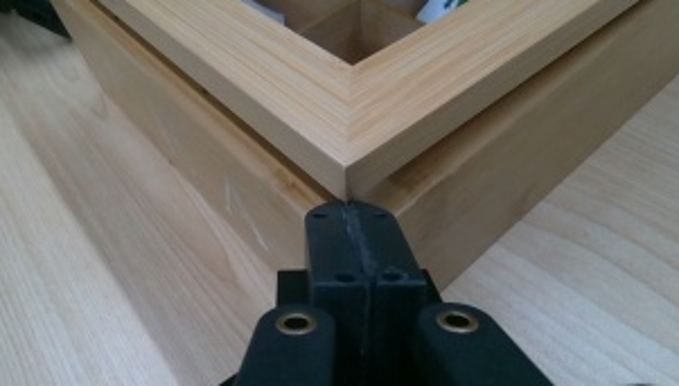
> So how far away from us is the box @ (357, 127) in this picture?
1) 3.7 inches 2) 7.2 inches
1) 3.7 inches
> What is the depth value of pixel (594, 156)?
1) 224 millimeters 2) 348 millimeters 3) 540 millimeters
1) 224 millimeters
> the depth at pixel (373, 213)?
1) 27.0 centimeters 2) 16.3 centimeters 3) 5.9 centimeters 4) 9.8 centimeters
4) 9.8 centimeters
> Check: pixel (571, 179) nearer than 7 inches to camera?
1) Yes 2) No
2) No
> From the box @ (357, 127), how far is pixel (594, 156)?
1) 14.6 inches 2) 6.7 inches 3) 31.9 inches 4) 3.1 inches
2) 6.7 inches
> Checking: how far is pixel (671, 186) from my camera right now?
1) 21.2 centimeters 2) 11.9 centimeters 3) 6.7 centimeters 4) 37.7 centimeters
1) 21.2 centimeters
